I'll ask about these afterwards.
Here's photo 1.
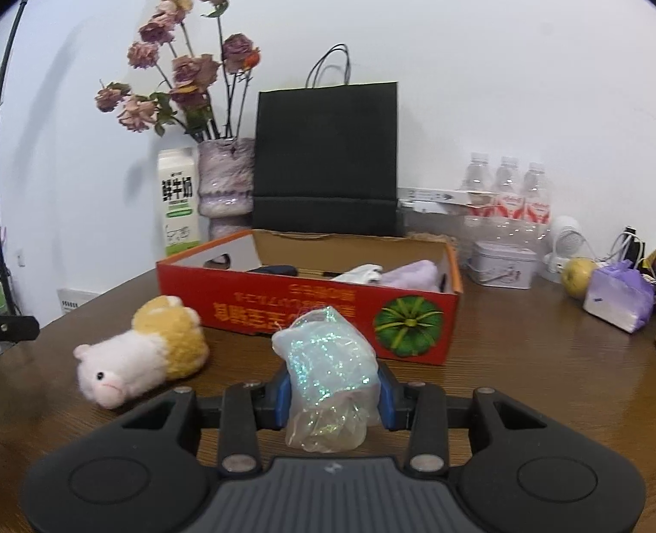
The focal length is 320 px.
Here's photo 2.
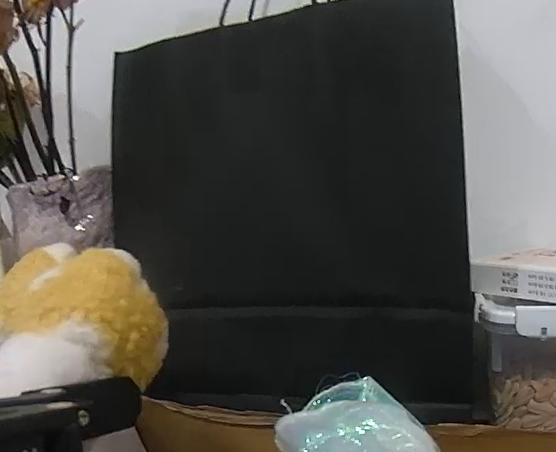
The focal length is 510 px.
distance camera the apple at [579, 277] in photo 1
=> 15.5 inches
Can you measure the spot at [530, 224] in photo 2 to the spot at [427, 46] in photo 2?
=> 7.2 inches
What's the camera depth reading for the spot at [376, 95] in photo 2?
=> 11.4 inches
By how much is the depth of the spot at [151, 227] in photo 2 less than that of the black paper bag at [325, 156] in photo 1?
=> 5.9 inches
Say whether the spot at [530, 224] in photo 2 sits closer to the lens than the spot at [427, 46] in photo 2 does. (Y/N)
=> N
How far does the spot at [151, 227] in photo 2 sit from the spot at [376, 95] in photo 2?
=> 7.0 inches
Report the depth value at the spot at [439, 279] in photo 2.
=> 11.1 inches
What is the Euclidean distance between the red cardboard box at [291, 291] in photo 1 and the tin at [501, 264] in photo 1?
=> 14.2 inches
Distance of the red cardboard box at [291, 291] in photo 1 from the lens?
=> 11.2 inches
